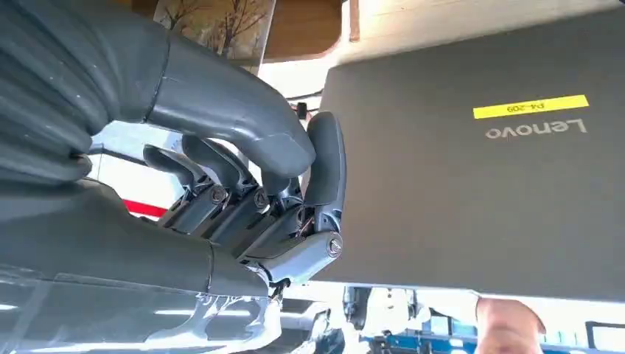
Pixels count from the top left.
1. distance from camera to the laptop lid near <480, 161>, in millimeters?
234 millimeters
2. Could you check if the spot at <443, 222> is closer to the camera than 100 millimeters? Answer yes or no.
no
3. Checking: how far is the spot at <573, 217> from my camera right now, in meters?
0.190 meters
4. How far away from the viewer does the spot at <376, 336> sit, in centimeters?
199.1 centimeters
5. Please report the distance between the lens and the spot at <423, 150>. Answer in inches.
10.2 inches
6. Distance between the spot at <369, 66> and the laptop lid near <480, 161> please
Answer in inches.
6.7 inches
